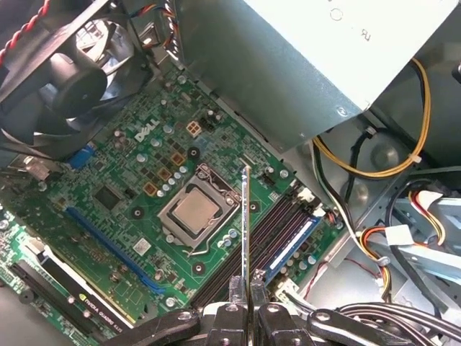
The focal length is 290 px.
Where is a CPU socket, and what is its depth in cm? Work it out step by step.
Pixel: (207, 202)
Edge pixels: (175, 238), (223, 181)
Span in the image = √((223 − 175)² + (238 − 181)²) = 75 px
Actual span ≈ 6.8 cm
Depth = focal length × actual span / span in the image = 290 × 6.8 / 75 = 26.3 cm
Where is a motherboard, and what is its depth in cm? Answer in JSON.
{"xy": [135, 220], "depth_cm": 26.0}
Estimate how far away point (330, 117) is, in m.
0.162
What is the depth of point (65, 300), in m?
0.241
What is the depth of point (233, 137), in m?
0.273
